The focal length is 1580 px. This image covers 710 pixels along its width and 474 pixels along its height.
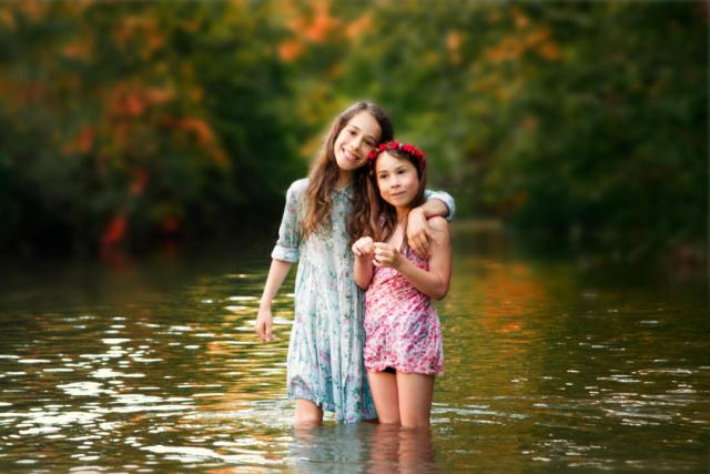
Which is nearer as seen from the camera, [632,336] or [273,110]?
[632,336]

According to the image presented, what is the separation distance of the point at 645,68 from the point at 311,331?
90.3 feet

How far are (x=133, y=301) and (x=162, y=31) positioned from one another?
29225 millimetres

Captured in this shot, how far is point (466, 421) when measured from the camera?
8695 mm

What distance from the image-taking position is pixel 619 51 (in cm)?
3569

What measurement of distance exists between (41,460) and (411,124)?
67051 millimetres

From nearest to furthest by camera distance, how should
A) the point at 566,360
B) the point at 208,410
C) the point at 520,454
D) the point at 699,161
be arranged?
the point at 520,454 < the point at 208,410 < the point at 566,360 < the point at 699,161

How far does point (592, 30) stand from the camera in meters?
38.2

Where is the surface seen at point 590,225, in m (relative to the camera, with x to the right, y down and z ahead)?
(7.66, -0.36, 51.47)

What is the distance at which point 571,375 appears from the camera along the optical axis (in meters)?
10.8

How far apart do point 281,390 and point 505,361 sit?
7.30 ft

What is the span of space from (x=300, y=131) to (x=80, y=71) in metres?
21.9

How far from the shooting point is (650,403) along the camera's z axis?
9.37 metres

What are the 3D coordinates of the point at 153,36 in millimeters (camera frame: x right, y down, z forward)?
(-5698, -5683, 44844)

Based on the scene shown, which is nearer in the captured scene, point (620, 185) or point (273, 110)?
point (620, 185)

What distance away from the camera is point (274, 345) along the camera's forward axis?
12703 millimetres

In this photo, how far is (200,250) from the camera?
36.3m

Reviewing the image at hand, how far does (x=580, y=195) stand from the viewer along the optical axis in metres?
36.8

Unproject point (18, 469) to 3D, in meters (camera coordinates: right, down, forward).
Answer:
(-1.53, 1.06, 7.22)

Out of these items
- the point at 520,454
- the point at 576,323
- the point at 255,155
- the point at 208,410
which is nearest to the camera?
the point at 520,454

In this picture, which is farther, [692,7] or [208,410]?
[692,7]

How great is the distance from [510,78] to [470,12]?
135 inches

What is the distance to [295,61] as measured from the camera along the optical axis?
7831cm
